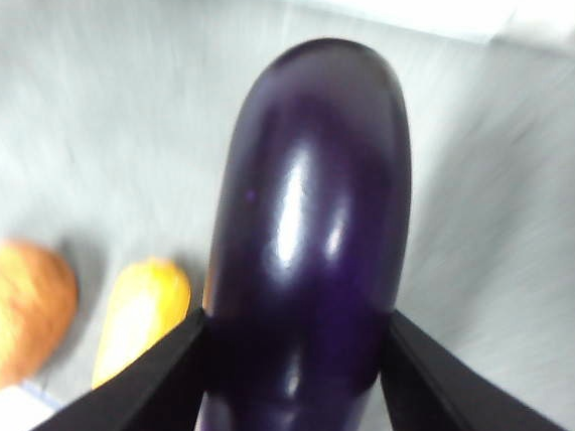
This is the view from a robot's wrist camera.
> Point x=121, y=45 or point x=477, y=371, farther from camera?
Point x=121, y=45, by depth.
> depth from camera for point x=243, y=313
Close to 9.0 cm.
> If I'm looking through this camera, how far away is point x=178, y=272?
It's roughly 27.5 cm from the lens.
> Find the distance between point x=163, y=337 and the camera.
It's about 10.2 cm away.
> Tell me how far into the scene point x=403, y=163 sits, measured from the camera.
It's about 9.5 cm away.
